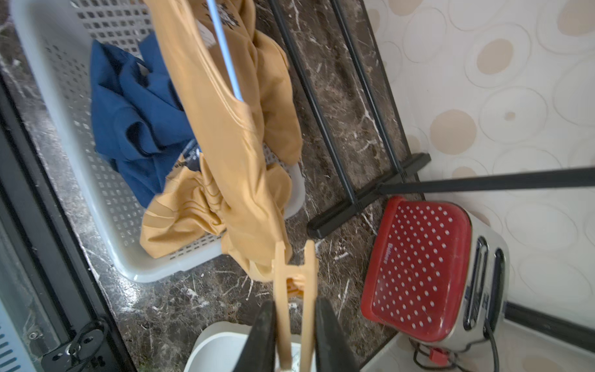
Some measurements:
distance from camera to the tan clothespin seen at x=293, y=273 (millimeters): 97
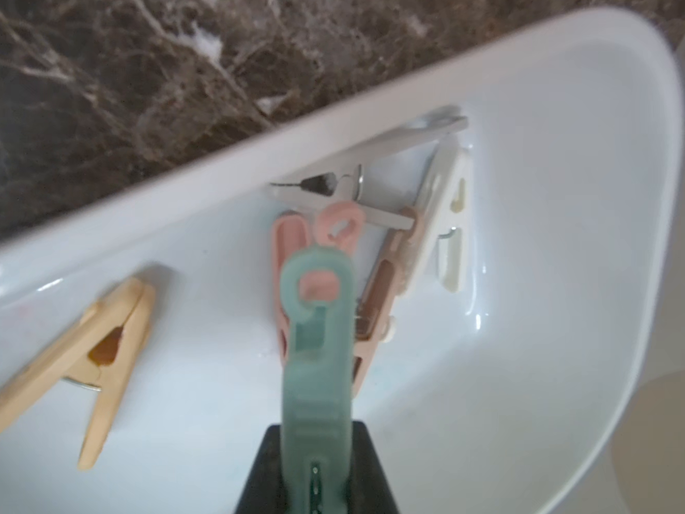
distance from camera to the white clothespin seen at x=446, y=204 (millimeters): 136
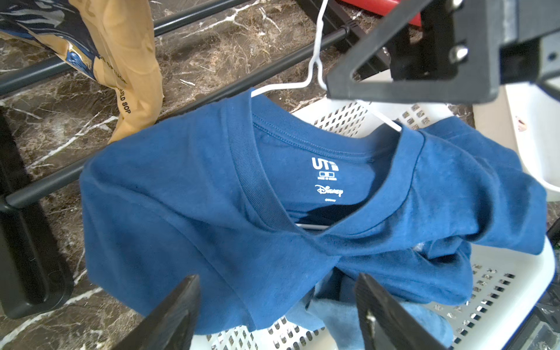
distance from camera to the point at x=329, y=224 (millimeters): 173
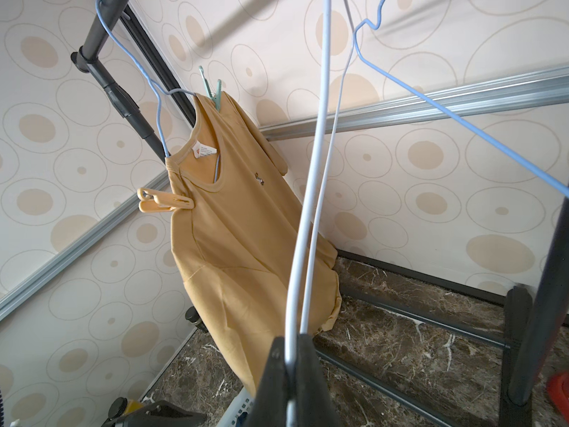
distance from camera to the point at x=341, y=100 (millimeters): 442
